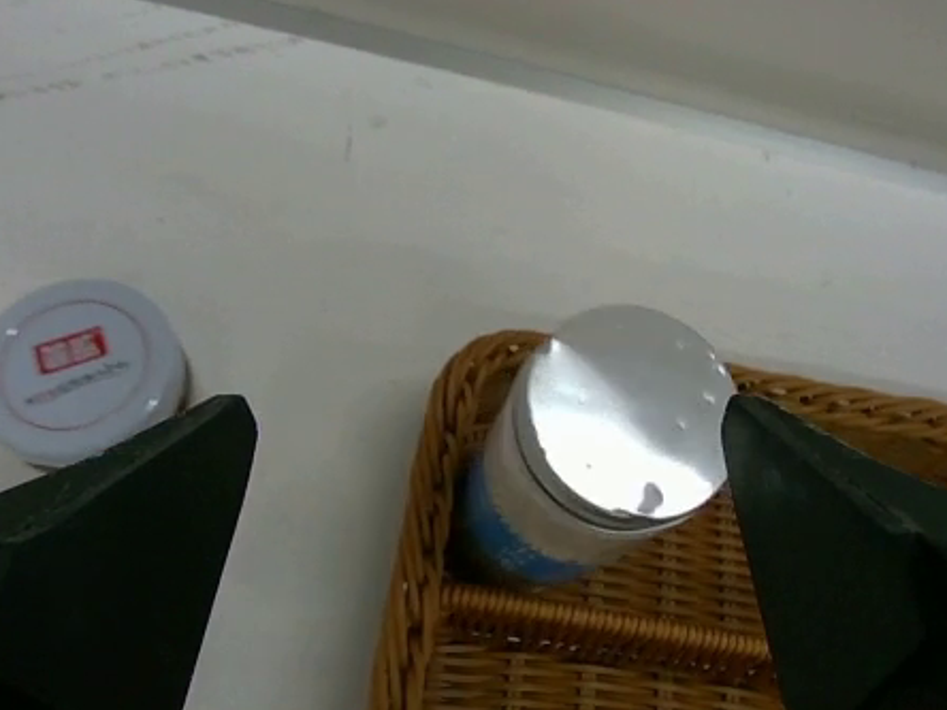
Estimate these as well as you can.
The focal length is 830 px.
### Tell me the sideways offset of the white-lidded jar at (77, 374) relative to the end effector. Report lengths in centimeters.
left 13.1 cm

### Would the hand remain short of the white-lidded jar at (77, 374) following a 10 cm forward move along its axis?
nope

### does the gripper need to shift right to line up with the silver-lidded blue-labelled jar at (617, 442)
yep

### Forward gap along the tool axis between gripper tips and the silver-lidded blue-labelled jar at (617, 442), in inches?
1.0 in

